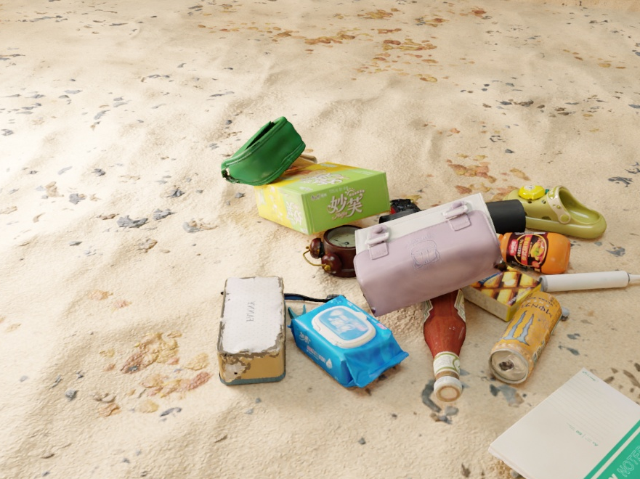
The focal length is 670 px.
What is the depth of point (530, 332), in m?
0.876
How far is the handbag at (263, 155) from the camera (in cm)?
114.5
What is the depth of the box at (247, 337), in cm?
90.1
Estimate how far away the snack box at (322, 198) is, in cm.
113.1
